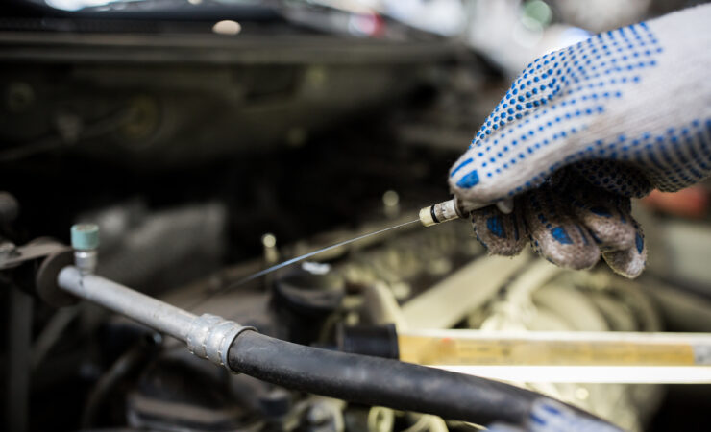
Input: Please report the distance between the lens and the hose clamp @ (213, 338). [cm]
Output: 27.1cm.
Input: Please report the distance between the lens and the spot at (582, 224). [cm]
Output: 30.2cm.
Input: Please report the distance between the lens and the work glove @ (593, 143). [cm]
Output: 26.2cm.
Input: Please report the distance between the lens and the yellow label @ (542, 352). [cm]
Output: 36.8cm.
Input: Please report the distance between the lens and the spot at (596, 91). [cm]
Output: 25.7cm.
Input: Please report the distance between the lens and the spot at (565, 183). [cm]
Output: 31.7cm.
